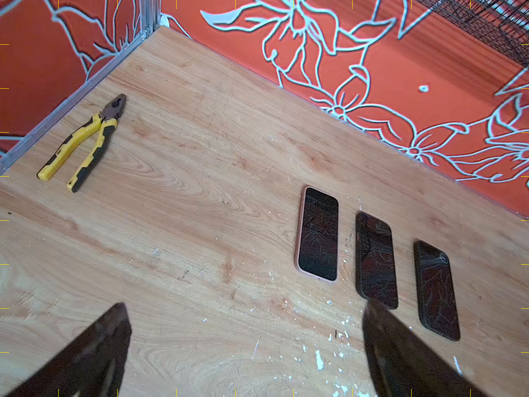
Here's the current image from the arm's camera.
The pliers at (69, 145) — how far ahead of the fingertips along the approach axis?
I'd say 26.2cm.
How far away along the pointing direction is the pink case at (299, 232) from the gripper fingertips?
25.8cm.
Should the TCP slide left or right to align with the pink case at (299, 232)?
Should be right.
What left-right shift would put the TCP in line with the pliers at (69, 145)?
Something like 24.2cm to the left.
